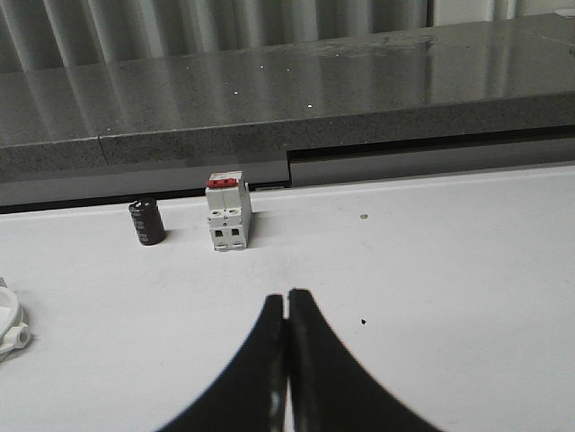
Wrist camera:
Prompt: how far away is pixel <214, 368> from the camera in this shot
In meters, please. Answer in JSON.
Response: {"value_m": 0.334}

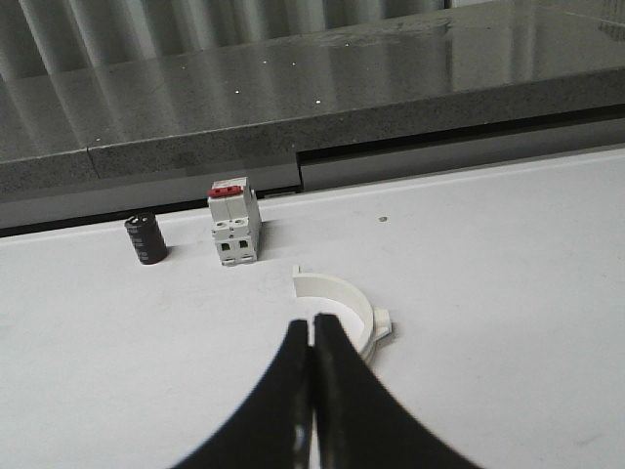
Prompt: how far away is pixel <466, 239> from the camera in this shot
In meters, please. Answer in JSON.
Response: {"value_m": 0.446}

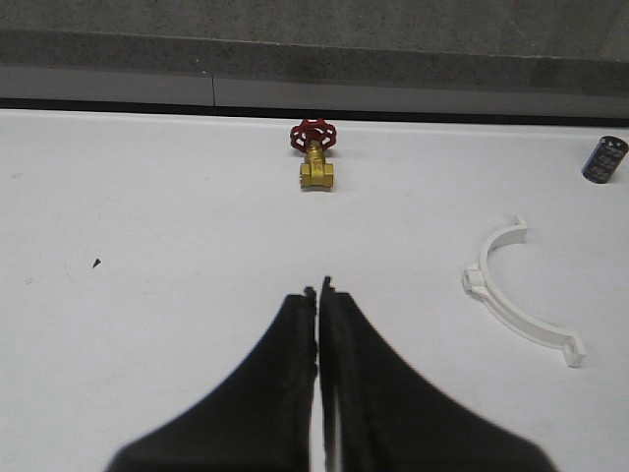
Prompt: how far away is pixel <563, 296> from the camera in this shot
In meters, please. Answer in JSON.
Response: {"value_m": 0.430}

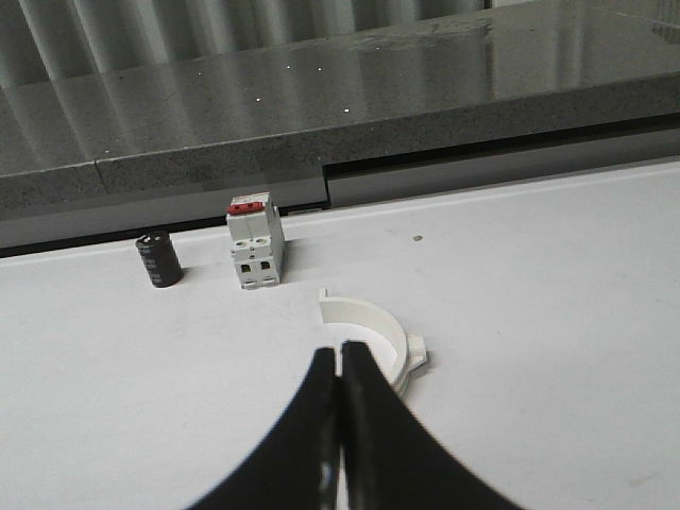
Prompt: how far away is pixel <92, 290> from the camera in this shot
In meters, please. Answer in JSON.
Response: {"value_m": 0.507}

